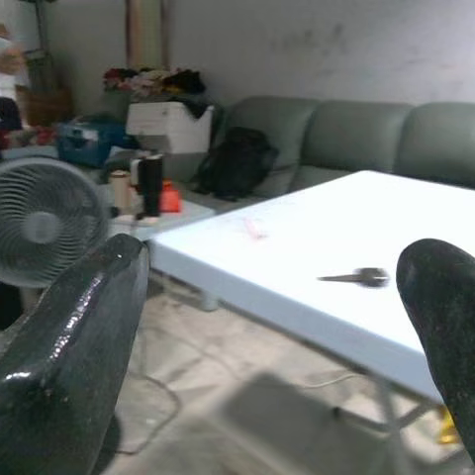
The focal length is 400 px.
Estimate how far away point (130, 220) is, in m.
1.354
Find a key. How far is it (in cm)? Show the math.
Position in the image: (370, 276)
Edges: (320, 278), (388, 278)
Span in pixels = 388 - 320 = 68 px
Physical span ≈ 7.4 cm
Depth = focal length · physical span / span in pixels = 400 · 7.4 / 68 = 43.5 cm
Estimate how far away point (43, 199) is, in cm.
72.5
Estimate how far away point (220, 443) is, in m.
1.046
